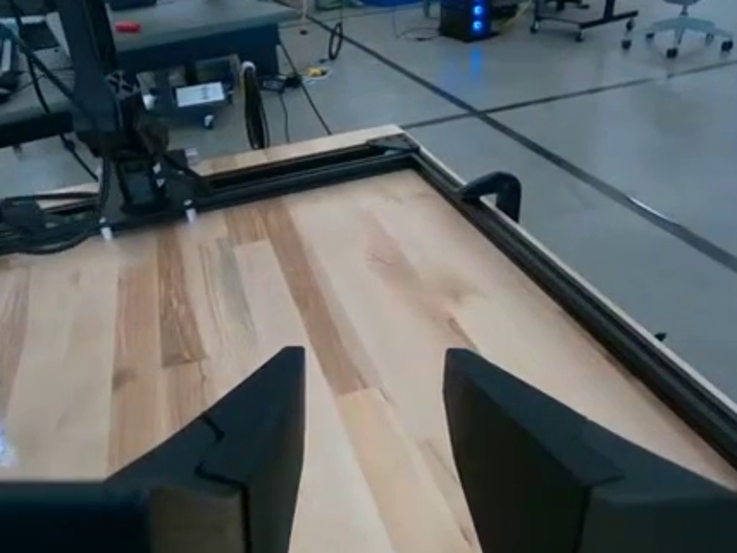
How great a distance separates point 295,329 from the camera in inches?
20.11

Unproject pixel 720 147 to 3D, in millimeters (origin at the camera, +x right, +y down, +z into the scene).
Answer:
(1667, -615, 2783)

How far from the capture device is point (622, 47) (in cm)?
424.4

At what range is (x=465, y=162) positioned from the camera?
2781 millimetres

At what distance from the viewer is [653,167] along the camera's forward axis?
2.643 metres

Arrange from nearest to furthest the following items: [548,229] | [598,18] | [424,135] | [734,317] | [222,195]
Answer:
[222,195] < [734,317] < [548,229] < [424,135] < [598,18]

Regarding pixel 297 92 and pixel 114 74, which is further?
pixel 297 92

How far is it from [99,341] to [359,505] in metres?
0.299

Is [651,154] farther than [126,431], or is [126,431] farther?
[651,154]

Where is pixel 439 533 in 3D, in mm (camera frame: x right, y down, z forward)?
(43, 158, 348)

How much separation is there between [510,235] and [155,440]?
1.329ft

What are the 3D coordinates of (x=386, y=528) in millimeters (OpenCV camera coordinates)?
(11, 157, 351)

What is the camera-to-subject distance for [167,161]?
70.3 cm

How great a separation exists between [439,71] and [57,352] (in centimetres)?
398.0

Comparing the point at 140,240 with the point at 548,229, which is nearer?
the point at 140,240

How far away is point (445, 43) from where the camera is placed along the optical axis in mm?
4696

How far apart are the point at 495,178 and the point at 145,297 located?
16.29 inches

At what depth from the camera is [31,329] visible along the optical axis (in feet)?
1.725

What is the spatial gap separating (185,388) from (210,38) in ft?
2.694

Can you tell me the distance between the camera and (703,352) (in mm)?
1664

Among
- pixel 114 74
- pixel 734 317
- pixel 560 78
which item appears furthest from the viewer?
pixel 560 78

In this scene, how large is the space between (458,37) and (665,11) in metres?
1.574

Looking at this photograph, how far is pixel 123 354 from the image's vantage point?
1.615 ft
